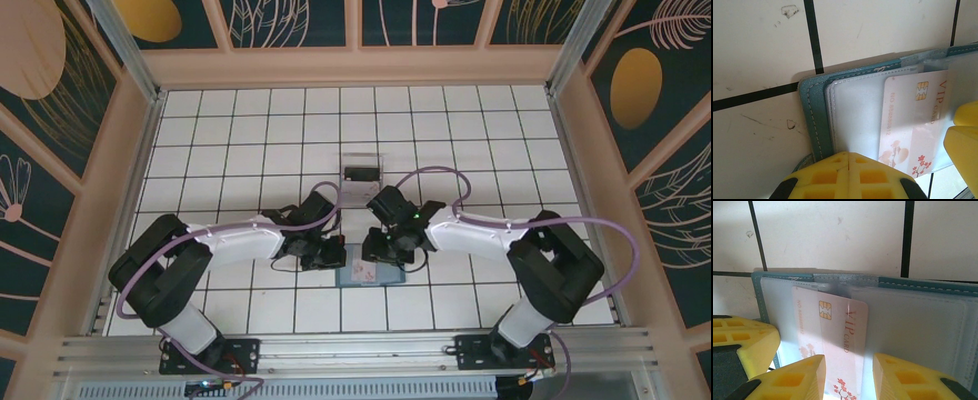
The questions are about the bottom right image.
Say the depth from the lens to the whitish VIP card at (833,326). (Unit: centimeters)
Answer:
The depth is 10.2 centimeters.
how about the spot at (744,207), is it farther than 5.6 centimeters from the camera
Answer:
yes
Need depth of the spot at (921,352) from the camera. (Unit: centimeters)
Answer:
Close to 8.6 centimeters.
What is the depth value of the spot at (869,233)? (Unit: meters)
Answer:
0.085 meters or so.
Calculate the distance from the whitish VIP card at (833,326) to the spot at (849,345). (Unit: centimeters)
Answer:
approx 1.6 centimeters
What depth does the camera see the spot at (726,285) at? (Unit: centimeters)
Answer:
Around 15.0 centimeters.
